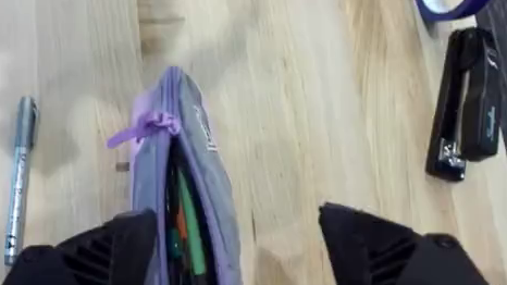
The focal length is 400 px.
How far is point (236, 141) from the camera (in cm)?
38.8
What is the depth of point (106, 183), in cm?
35.2
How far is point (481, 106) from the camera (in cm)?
39.3
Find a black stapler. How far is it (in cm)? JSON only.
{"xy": [466, 100], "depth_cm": 41.5}
